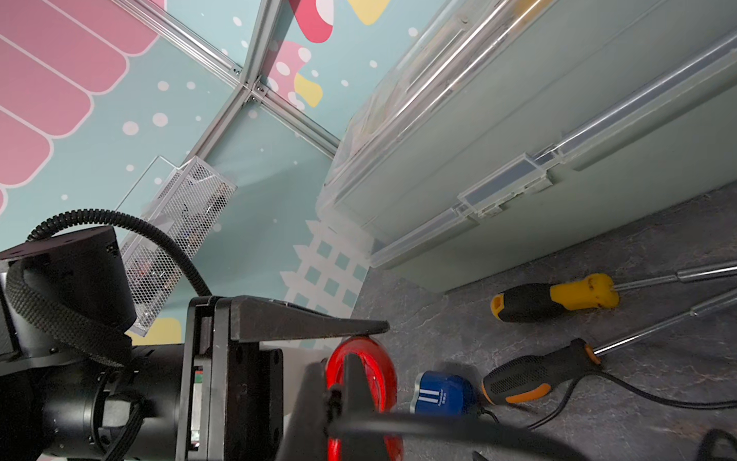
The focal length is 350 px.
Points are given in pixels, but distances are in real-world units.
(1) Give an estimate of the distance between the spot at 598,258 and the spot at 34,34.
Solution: about 95.1 centimetres
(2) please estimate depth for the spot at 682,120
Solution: about 25.5 centimetres
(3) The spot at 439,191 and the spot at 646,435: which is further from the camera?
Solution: the spot at 439,191
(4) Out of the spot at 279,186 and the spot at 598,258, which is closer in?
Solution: the spot at 598,258
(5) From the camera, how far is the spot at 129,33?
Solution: about 64.2 centimetres
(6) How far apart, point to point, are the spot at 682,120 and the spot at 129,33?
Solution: about 87.6 centimetres
